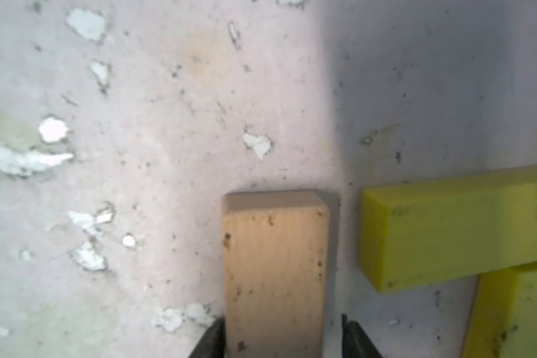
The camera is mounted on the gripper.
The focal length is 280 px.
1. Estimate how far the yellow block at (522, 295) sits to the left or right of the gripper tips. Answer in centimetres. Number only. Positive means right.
8.8
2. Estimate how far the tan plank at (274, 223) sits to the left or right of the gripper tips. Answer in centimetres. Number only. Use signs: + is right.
-0.1
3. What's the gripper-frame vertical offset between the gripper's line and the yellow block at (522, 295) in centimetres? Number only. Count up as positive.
0.6
